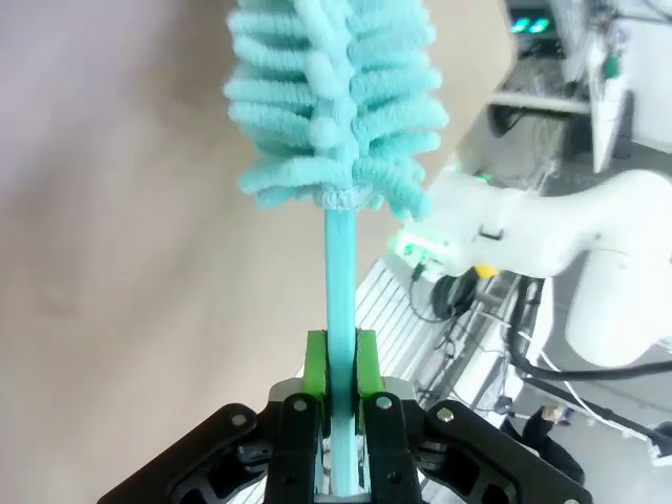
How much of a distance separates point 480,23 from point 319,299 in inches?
14.30

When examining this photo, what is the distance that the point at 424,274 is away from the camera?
66.8cm

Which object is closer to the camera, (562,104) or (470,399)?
(470,399)

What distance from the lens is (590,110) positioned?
3.949 feet

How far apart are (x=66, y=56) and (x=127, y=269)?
5.20 inches

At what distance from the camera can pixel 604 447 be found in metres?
1.753

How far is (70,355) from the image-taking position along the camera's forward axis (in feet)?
0.642

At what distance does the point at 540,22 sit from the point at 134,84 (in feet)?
5.477

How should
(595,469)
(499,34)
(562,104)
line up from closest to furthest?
(499,34) < (562,104) < (595,469)

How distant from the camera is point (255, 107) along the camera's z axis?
0.115 metres

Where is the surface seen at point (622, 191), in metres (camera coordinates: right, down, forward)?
(0.348, -0.081, 0.368)

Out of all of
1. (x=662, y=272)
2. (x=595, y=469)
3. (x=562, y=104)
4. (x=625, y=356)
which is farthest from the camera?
(x=595, y=469)

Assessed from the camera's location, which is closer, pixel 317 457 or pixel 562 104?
pixel 317 457

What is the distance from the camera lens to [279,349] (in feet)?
1.039

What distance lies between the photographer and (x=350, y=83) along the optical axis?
113 millimetres

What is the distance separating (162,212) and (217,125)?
0.065 metres

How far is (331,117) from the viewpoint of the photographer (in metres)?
0.111

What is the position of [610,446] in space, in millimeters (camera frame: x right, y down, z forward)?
(1716, 1183, 1730)

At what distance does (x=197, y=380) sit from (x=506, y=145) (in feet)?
8.198

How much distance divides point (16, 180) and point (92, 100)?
0.199ft

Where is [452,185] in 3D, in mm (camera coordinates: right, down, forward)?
(170, -107, 538)

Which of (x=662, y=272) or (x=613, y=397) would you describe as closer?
(x=662, y=272)

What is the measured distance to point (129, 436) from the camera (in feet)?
0.779
